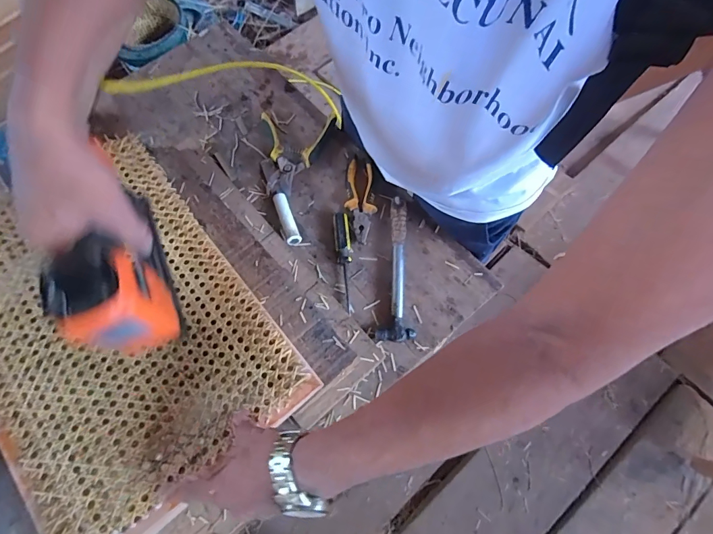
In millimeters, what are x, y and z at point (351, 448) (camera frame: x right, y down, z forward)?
(-4, 142, 303)

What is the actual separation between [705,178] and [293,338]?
1.461 feet

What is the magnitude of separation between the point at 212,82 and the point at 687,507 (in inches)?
63.92

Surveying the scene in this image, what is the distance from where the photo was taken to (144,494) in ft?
1.345

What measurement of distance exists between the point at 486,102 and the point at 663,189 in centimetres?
11.8

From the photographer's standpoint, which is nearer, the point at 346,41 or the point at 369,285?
the point at 346,41

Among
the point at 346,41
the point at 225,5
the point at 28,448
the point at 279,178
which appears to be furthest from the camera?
the point at 225,5

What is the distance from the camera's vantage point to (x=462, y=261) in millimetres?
625

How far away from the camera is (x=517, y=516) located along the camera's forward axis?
1111 millimetres

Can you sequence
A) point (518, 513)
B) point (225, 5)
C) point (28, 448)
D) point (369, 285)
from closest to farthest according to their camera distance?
point (28, 448) → point (369, 285) → point (518, 513) → point (225, 5)

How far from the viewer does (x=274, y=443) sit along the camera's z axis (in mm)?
345

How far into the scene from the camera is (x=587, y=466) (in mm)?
1132

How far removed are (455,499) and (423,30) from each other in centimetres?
126.1

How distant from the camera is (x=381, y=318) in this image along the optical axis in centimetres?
59.8

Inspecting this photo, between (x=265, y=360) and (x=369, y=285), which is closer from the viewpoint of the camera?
(x=265, y=360)

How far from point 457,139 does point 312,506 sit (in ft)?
1.058

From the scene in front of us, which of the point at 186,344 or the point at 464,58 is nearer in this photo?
the point at 464,58

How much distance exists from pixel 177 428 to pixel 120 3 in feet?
1.383

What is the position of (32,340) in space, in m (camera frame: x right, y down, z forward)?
(-0.386, 0.088, 0.463)

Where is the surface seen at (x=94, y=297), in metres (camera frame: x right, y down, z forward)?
(-0.186, 0.022, 0.276)

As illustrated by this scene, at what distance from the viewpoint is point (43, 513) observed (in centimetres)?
39.3

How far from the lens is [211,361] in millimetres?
476

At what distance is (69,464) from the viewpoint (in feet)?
1.365
